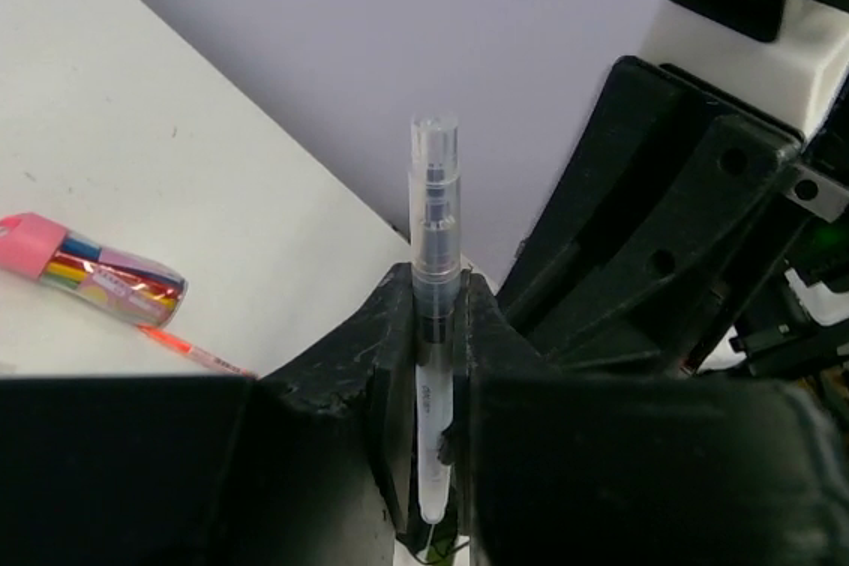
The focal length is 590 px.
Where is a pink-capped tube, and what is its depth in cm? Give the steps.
Pixel: (87, 269)
Endpoints: (74, 293), (94, 244)
Size in pixels = sqrt((94 - 74)^2 + (293 - 244)^2) = 53 px
Physical size ≈ 3.8 cm
Depth = focal length * physical size / size in pixels = 590 * 3.8 / 53 = 42.3 cm
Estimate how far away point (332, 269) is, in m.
0.656
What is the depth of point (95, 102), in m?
0.549
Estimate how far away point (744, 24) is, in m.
0.159
